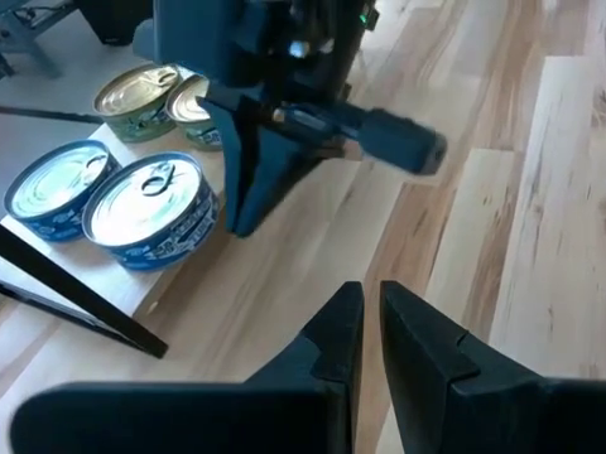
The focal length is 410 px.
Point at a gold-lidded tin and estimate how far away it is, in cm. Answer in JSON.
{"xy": [130, 100], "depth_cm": 37.3}
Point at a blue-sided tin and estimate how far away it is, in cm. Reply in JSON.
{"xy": [153, 207], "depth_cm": 27.1}
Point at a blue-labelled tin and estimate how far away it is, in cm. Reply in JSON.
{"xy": [52, 188], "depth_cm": 31.1}
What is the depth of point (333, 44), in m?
0.194
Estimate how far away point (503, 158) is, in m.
0.328
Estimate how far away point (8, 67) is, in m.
3.403
